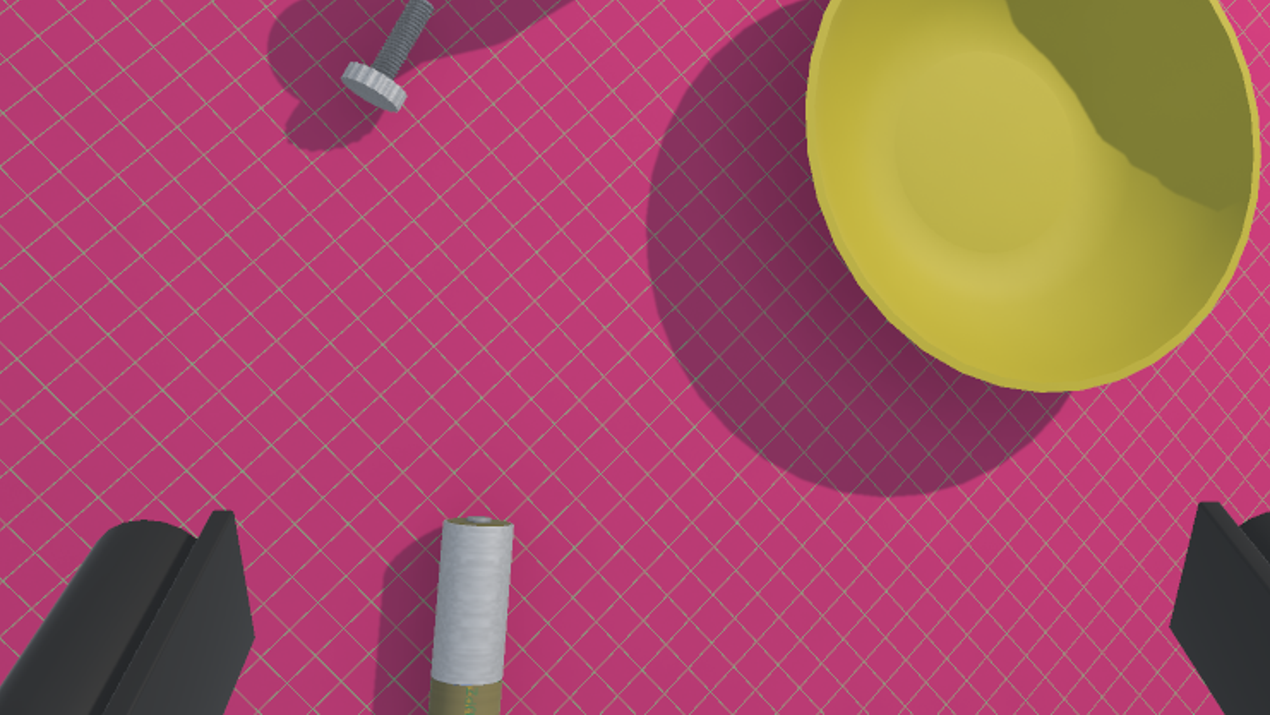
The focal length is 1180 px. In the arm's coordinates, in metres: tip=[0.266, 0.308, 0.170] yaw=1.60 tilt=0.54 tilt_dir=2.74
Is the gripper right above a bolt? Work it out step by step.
Bolt: pixel (389, 60)
Going straight down, the gripper lands at: (455, 440)
Error right in the picture ≈ -0.022 m
Error up in the picture ≈ 0.114 m
Picture right, in the arm's axes = (cos(yaw), sin(yaw)) = (cos(1.60), sin(1.60)) = (-0.029, 1.000)
Picture up, in the arm's axes = (-sin(yaw), cos(yaw)) = (-1.000, -0.029)
Move = error right × picture right + error up × picture up = -0.022 × (-0.029, 1.000) + 0.114 × (-1.000, -0.029) = (-0.113, -0.025) m
Target = tip + move = (0.266, 0.308) + (-0.113, -0.025) = (0.153, 0.283) m
Length of the move = √((-0.113)² + (-0.025)²) = 0.116 m
Lined up (within 0.02 m)? 0.116 ≥ 0.02, so no
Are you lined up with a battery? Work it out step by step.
Battery: pixel (470, 616)
Going straight down, the gripper lands at: (455, 440)
Error right in the picture ≈ 0.003 m
Error up in the picture ≈ -0.050 m
Picture right, in the arm's axes = (cos(yaw), sin(yaw)) = (cos(1.60), sin(1.60)) = (-0.029, 1.000)
Picture up, in the arm's axes = (-sin(yaw), cos(yaw)) = (-1.000, -0.029)
Move = error right × picture right + error up × picture up = 0.003 × (-0.029, 1.000) + (-0.050) × (-1.000, -0.029) = (0.050, 0.004) m
Target = tip + move = (0.266, 0.308) + (0.050, 0.004) = (0.316, 0.312) m
Length of the move = √(0.050² + 0.004²) = 0.050 m
Lined up (within 0.02 m)? 0.050 ≥ 0.02, so no
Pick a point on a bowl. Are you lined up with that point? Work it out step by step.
Bowl: pixel (1032, 136)
Going straight down, the gripper lands at: (455, 440)
Error right in the picture ≈ 0.202 m
Error up in the picture ≈ 0.103 m
Picture right, in the arm's axes = (cos(yaw), sin(yaw)) = (cos(1.60), sin(1.60)) = (-0.029, 1.000)
Picture up, in the arm's axes = (-sin(yaw), cos(yaw)) = (-1.000, -0.029)
Move = error right × picture right + error up × picture up = 0.202 × (-0.029, 1.000) + 0.103 × (-1.000, -0.029) = (-0.109, 0.199) m
Target = tip + move = (0.266, 0.308) + (-0.109, 0.199) = (0.157, 0.507) m
Length of the move = √((-0.109)² + 0.199²) = 0.227 m
Lined up (within 0.02 m)? 0.227 ≥ 0.02, so no
